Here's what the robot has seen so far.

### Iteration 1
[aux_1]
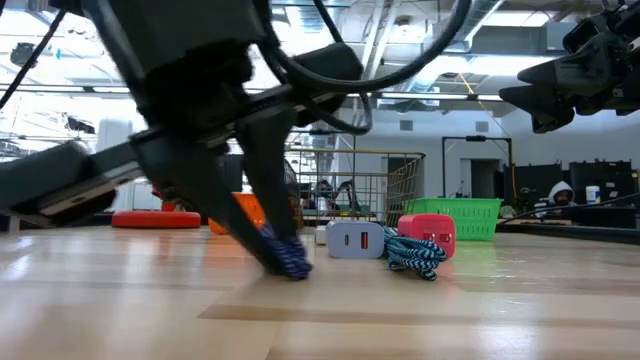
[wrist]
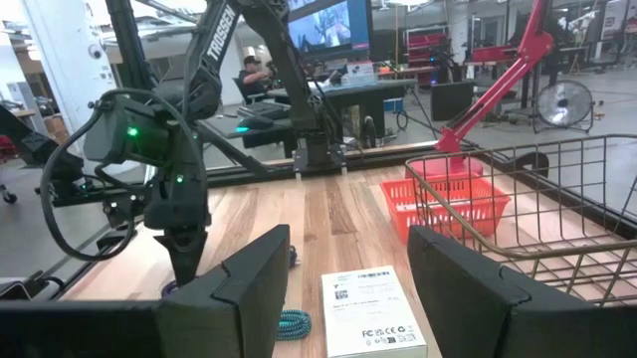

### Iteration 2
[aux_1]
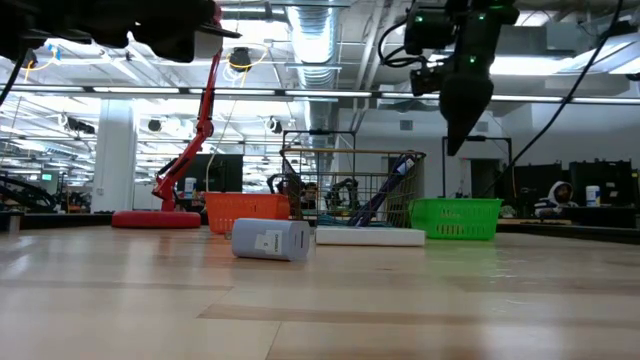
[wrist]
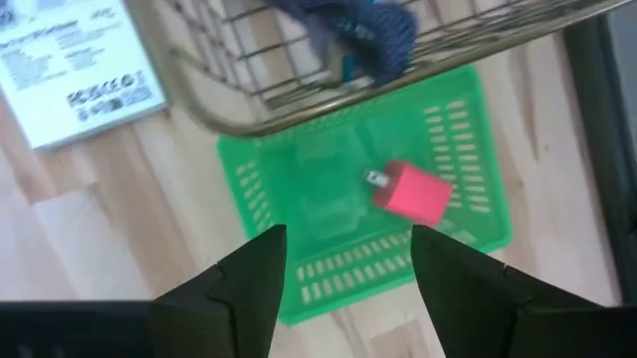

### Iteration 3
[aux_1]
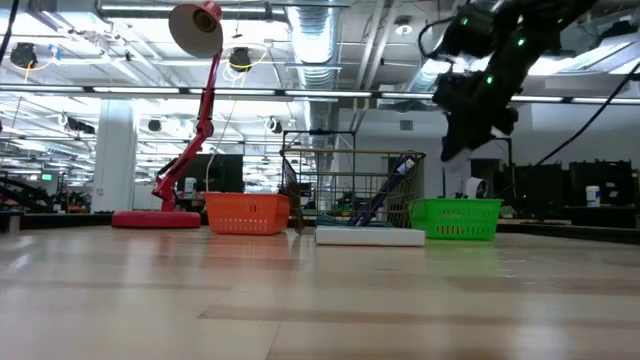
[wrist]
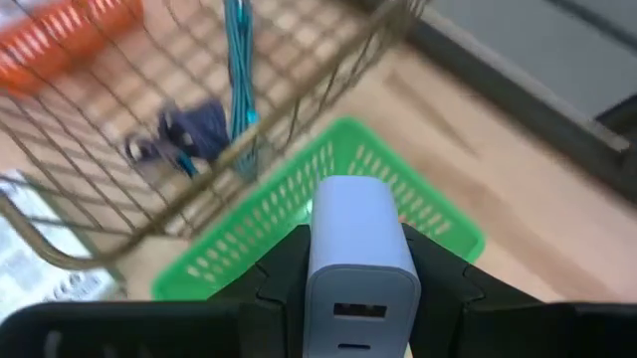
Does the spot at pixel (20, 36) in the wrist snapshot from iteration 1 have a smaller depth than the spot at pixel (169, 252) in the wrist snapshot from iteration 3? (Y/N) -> N.
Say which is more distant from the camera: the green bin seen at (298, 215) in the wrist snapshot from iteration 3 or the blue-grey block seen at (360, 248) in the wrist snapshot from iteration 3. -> The green bin.
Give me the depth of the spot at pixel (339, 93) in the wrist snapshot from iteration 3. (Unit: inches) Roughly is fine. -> 11 inches.
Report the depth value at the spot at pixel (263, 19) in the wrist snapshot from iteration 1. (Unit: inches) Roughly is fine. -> 22 inches.
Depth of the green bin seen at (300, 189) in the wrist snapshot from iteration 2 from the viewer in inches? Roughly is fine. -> 9 inches.
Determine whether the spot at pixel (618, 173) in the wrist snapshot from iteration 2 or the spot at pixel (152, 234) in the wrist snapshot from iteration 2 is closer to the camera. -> The spot at pixel (152, 234) in the wrist snapshot from iteration 2.
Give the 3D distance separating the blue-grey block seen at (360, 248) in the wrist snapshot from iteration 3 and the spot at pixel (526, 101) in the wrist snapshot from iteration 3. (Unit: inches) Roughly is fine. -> 10 inches.
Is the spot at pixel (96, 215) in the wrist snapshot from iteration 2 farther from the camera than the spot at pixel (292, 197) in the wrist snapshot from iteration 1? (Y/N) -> N.
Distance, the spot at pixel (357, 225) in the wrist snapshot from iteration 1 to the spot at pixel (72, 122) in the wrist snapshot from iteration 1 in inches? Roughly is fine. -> 152 inches.
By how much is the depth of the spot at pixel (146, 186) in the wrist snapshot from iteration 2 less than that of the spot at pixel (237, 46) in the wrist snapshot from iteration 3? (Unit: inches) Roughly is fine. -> 2 inches.
